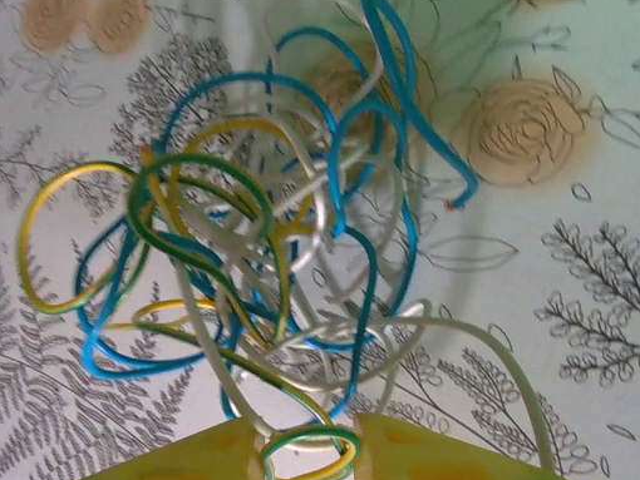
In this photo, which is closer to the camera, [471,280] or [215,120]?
[471,280]

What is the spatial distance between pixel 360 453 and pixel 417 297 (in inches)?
1.85

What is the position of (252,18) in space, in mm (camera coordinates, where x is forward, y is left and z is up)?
(153, 21, 69)

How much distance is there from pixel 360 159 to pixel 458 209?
0.092 feet

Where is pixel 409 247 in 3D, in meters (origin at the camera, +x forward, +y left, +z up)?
(0.123, -0.022, -0.002)

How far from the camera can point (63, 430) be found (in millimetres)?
166

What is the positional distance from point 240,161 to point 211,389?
0.226 ft

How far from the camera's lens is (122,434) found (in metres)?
0.155

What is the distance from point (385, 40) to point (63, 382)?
0.507ft

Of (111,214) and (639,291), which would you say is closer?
(639,291)

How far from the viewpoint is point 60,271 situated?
0.578 ft

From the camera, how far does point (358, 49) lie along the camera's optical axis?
5.38 inches

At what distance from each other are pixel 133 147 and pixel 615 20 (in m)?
0.143

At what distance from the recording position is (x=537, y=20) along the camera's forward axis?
0.118m

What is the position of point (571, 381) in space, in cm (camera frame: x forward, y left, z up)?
(10.5, -5.4, -3.0)

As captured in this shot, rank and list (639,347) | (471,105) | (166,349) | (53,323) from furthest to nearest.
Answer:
(53,323), (166,349), (471,105), (639,347)

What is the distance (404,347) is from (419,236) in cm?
2.8

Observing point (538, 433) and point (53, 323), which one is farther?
point (53, 323)

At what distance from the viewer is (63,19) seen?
193 millimetres

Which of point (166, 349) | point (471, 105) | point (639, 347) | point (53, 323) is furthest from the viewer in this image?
point (53, 323)

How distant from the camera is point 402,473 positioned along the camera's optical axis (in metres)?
0.068

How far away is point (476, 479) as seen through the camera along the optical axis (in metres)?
0.070

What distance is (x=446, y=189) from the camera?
0.400 ft
